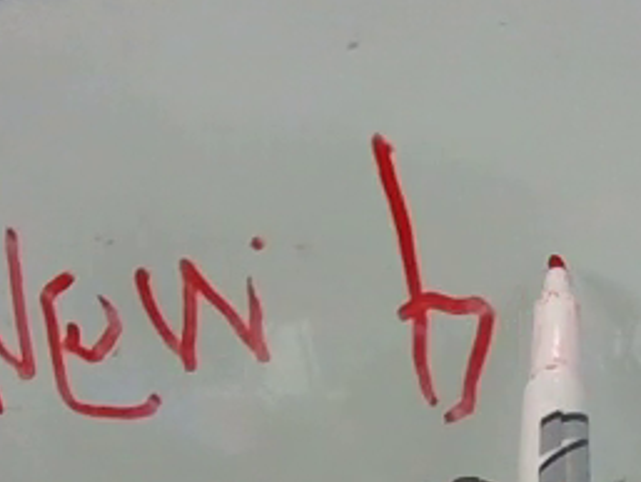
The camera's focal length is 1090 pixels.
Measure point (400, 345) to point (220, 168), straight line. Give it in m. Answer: 0.048 meters.
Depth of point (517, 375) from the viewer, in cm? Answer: 20.9 centimeters.
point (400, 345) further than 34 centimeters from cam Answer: Nope.
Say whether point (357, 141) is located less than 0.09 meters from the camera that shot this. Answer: Nope.
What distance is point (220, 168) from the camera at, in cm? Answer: 22.0 centimeters.
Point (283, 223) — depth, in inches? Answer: 8.6 inches.
